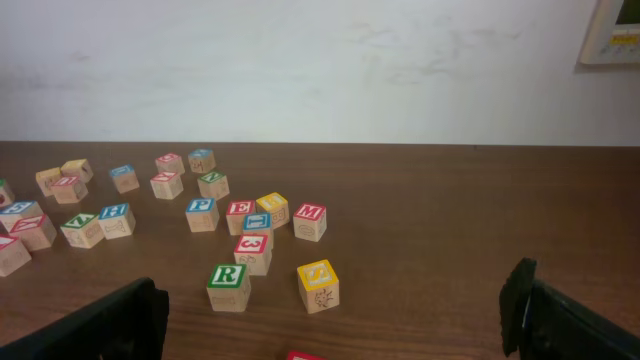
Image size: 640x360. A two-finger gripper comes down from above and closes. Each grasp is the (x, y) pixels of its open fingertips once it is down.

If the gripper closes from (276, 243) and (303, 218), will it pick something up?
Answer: No

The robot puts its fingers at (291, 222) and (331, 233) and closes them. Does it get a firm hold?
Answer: Yes

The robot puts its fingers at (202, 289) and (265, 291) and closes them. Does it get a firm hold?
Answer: Yes

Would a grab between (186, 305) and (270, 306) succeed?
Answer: Yes

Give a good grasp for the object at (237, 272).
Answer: [[205, 294], [259, 294]]

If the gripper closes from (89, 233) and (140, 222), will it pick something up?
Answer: No

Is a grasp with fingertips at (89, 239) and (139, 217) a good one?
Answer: No

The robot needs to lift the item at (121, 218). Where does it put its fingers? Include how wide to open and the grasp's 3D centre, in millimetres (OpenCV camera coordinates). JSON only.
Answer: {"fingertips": [[60, 244], [141, 222]], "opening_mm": 90, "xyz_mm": [-268, 67, 401]}

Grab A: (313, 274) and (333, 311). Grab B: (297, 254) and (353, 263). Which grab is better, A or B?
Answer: A

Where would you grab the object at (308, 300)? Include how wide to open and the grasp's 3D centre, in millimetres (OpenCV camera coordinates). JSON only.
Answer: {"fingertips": [[289, 300], [344, 285]], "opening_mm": 54, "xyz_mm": [1, 107, 304]}

